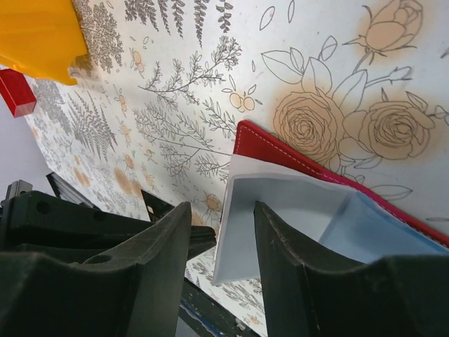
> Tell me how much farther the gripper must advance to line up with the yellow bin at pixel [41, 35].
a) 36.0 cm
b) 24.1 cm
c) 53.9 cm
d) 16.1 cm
d) 16.1 cm
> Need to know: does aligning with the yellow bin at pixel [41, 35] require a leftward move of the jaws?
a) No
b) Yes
b) Yes
